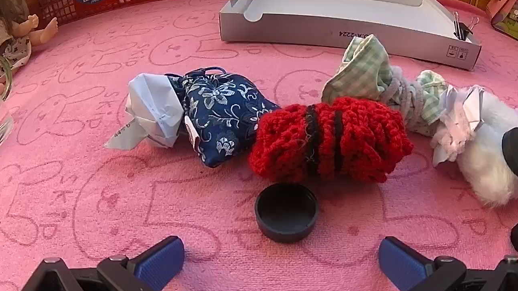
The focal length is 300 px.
To place a cup beside the green checked pouch seen at (363, 72) on the side away from the blue floral pouch seen at (222, 110), should it go left or right of the green checked pouch seen at (363, 72) in the image?
right

Viewed from the camera, which direction does the green checked pouch seen at (363, 72) move if it trades places with the blue floral pouch seen at (222, 110): right or left?
left

